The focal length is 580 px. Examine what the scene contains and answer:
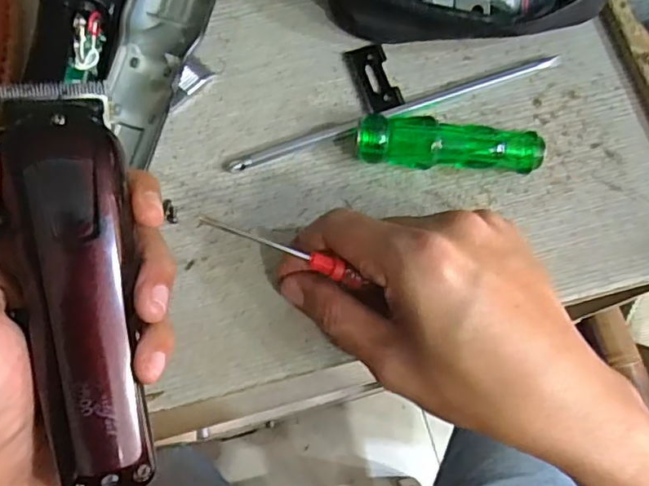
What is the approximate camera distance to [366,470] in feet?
3.581

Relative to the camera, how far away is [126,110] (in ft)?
1.010

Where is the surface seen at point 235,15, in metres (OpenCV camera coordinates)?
(-0.051, -0.131, 0.335)

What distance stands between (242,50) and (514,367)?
0.735 feet

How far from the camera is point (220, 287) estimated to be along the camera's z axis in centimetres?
28.9

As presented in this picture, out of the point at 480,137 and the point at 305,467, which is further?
the point at 305,467

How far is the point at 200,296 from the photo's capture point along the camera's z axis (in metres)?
0.289

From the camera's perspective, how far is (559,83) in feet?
1.060

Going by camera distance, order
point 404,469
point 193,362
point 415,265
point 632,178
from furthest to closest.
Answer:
point 404,469 → point 632,178 → point 193,362 → point 415,265

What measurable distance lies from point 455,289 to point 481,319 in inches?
0.59

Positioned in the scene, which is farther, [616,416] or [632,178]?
[632,178]

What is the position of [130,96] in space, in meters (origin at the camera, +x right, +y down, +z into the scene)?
(-0.103, -0.078, 0.309)

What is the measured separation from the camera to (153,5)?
1.046 ft

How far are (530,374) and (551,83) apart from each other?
18.0cm

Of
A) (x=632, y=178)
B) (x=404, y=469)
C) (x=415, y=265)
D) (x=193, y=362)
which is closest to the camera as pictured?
(x=415, y=265)

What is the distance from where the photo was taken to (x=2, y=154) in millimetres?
219

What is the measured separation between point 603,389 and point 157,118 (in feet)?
0.803

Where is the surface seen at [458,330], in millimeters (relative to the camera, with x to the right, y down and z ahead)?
(51, 33, 219)

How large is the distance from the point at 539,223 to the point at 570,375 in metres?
0.098

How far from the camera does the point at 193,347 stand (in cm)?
28.2

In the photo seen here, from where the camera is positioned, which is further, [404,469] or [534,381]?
[404,469]

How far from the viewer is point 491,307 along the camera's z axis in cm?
22.0

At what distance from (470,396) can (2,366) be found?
17.2 cm
